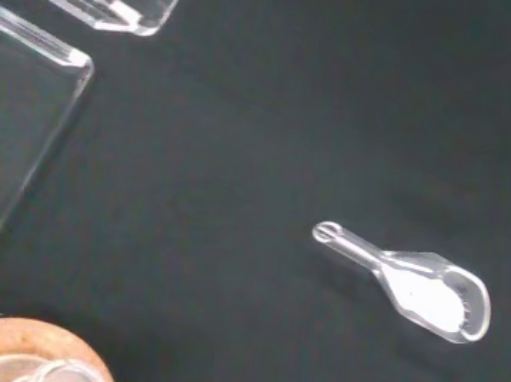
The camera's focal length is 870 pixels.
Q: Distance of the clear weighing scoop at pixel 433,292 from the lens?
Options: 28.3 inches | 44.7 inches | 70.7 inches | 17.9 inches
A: 17.9 inches
